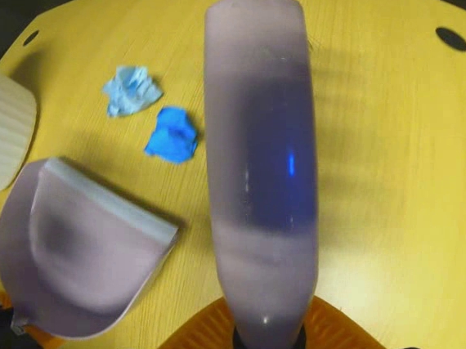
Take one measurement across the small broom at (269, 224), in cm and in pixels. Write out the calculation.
True span: about 3.6 cm
Endpoints: (211, 227), (316, 223)
Span in the image = sqrt((316 - 211)^2 + (227 - 223)^2) = 105 px
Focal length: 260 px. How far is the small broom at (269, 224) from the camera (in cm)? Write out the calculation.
Distance = focal length * true span / span in the image = 260 * 3.6 / 105 = 8.9 cm
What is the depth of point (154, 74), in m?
0.26
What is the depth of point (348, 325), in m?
0.09
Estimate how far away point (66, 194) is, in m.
0.24
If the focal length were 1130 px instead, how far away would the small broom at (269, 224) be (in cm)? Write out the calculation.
Distance = focal length * true span / span in the image = 1130 * 3.6 / 105 = 38.7 cm
